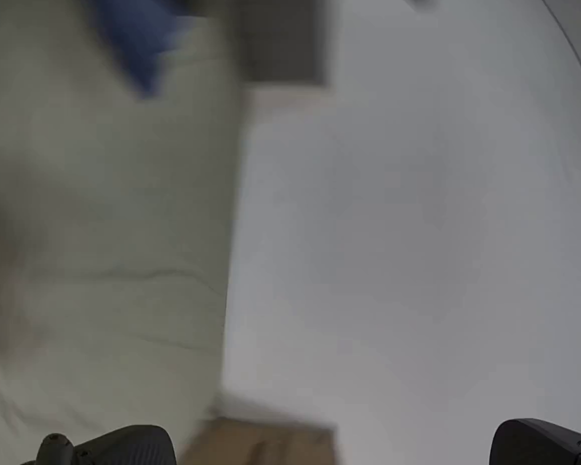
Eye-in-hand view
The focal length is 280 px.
Q: Of the two, the spot at (156, 336) and the spot at (207, 138), which one is farther back?
A: The spot at (207, 138).
Q: Of the two, the spot at (264, 143) and the spot at (187, 314), which one is farther back?
A: The spot at (264, 143).
Q: Of the two, the spot at (440, 339) and the spot at (314, 450), which one is farther back?
A: The spot at (440, 339).
Q: How far away from the viewer does the spot at (314, 180) sit? I need it in centimeters. Round it.
A: 121 centimetres.
Q: Compute the norm of the vector from the spot at (187, 314) to the spot at (207, 138). I need it in centimeters. Round it.
A: 49 centimetres.
Q: Give the 3D distance separating the spot at (314, 180) and the spot at (156, 336). I need it in centimeters. Round it.
A: 87 centimetres.
